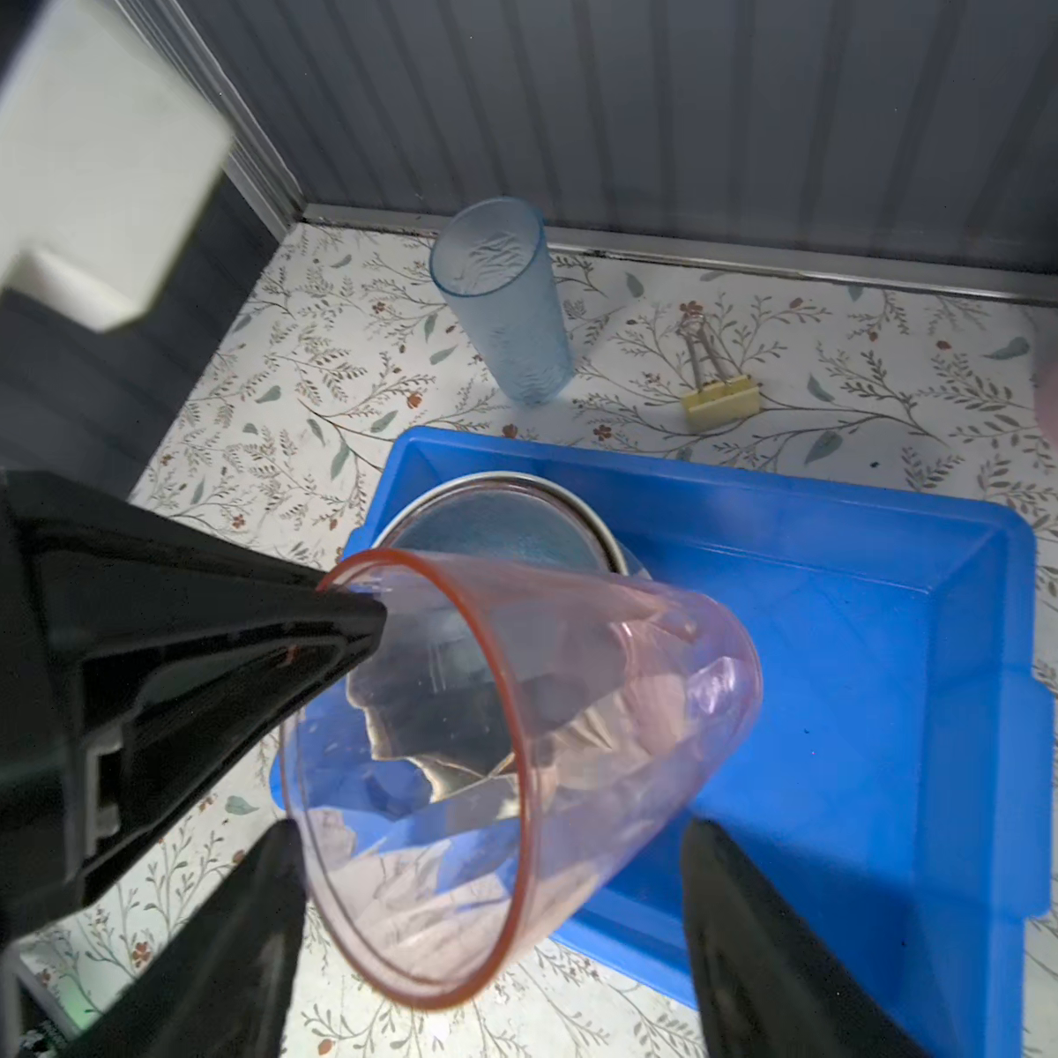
1. When handing tools across in bottom-to-top image order, which of the blue tumbler at (488,266) or the translucent pink tumbler at (554,780) passes over last?
[A] the blue tumbler
[B] the translucent pink tumbler
A
2. Sharing only one half of the picture, left or right, which half would mostly leave out the bright-blue plastic bin at (882,791)?
[A] right
[B] left
B
3. If pixel rows were numbered from the bottom of the photo upward, which of the blue tumbler at (488,266) or the translucent pink tumbler at (554,780) would sit on a higher-numbered row?
[A] the blue tumbler
[B] the translucent pink tumbler
A
